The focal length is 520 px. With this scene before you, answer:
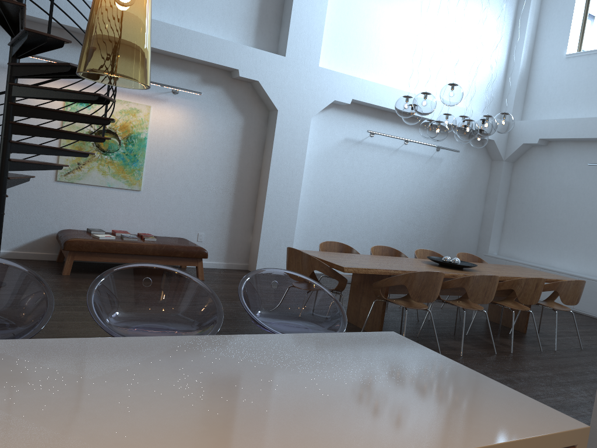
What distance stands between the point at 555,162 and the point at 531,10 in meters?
3.12

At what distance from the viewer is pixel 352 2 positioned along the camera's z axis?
8.62m

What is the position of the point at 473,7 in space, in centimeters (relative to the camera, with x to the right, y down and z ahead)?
(336, -415, 994)

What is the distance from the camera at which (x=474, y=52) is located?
1012 centimetres

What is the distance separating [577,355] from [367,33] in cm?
595

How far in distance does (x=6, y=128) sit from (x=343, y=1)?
5686 mm

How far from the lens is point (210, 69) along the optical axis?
760cm

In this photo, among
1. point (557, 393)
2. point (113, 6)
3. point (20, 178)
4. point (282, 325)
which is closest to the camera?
point (113, 6)

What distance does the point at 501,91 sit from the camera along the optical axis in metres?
10.6

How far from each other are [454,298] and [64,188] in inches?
240

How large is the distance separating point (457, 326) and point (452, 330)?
11.5 inches

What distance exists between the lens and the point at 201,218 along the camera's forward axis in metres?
7.84

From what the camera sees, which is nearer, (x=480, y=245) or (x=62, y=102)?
(x=62, y=102)

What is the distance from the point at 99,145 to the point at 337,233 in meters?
4.16

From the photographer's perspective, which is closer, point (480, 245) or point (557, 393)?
point (557, 393)

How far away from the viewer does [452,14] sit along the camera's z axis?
971 centimetres

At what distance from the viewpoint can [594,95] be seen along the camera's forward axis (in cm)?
929

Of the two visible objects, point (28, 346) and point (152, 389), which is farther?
point (28, 346)

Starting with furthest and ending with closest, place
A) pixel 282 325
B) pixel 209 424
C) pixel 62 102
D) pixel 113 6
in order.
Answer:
1. pixel 62 102
2. pixel 282 325
3. pixel 209 424
4. pixel 113 6

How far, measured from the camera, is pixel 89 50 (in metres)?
1.03

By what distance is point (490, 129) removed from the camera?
5665 mm

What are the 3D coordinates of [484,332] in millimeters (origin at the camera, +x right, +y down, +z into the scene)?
(2263, 1325, 6300)

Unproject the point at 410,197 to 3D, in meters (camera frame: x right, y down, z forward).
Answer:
(2.13, -0.50, 9.81)
